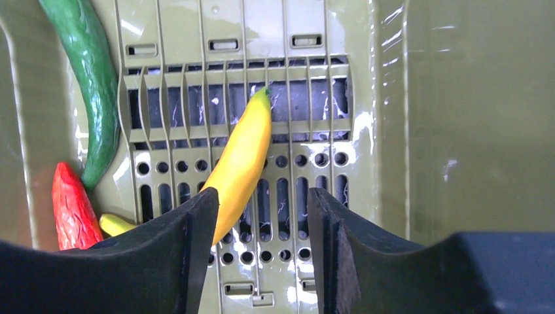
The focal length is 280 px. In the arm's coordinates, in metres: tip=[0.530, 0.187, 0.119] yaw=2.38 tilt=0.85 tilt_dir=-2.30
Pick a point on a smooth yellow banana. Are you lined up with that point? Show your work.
Smooth yellow banana: at (233, 178)
Spot straight below the gripper: (269, 178)
Gap right in the image: about -0.022 m
Gap up in the image: about 0.004 m
Image right, in the arm's axes = (cos(yaw), sin(yaw)) = (cos(2.38), sin(2.38)) = (-0.724, 0.690)
Image up, in the arm's axes = (-sin(yaw), cos(yaw)) = (-0.690, -0.724)
Move = gap right * image right + gap up * image up = -0.022 * (-0.724, 0.690) + 0.004 * (-0.690, -0.724) = (0.013, -0.018) m
Target = tip + move = (0.530, 0.187) + (0.013, -0.018) = (0.543, 0.169) m
Distance to move = sqrt(0.013^2 + (-0.018)^2) = 0.022 m
Lined up (within 0.02 m)? 0.022 >= 0.02, so no
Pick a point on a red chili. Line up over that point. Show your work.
Red chili: at (80, 233)
Spot straight below the gripper: (269, 178)
Gap right in the image: about -0.135 m
Gap up in the image: about -0.037 m
Image right, in the arm's axes = (cos(yaw), sin(yaw)) = (cos(2.38), sin(2.38)) = (-0.724, 0.690)
Image up, in the arm's axes = (-sin(yaw), cos(yaw)) = (-0.690, -0.724)
Move = gap right * image right + gap up * image up = -0.135 * (-0.724, 0.690) + (-0.037) * (-0.690, -0.724) = (0.123, -0.066) m
Target = tip + move = (0.530, 0.187) + (0.123, -0.066) = (0.653, 0.121) m
Distance to move = sqrt(0.123^2 + (-0.066)^2) = 0.140 m
Lined up already (within 0.02 m)? 0.140 >= 0.02, so no
